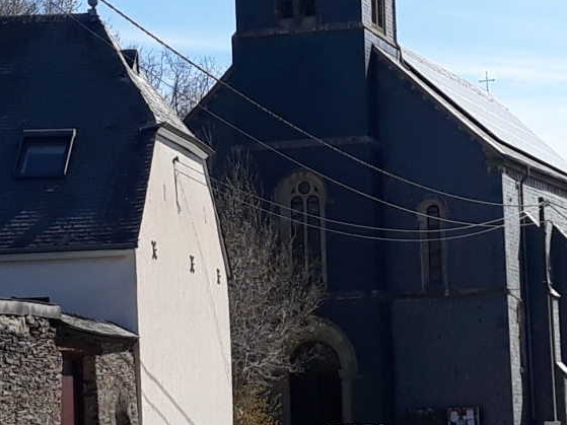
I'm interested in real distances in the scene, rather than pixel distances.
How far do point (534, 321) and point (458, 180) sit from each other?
17.5ft

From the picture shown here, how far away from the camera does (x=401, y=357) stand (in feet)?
150

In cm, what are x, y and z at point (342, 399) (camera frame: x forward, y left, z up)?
(4573, -176, -557)

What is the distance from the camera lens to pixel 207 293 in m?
31.0

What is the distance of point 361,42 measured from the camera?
46.6 metres

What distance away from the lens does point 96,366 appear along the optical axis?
22.7 metres

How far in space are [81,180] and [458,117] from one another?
20.9 metres

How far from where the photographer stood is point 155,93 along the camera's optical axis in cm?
3020

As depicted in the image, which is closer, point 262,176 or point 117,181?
point 117,181

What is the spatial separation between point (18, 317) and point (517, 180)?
100 ft

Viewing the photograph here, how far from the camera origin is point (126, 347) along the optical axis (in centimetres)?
2465

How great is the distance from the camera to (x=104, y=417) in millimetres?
22783

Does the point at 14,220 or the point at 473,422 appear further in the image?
the point at 473,422

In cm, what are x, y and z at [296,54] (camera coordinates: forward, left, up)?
(4711, -41, 491)

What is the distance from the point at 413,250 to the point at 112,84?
1908 cm

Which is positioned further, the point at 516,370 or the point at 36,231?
the point at 516,370

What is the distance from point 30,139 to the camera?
28225 millimetres

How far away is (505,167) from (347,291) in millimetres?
6102

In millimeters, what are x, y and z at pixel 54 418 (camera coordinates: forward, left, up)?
(20275, 3016, -2707)

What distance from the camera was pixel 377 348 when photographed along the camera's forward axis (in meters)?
45.6

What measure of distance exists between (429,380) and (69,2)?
667 inches
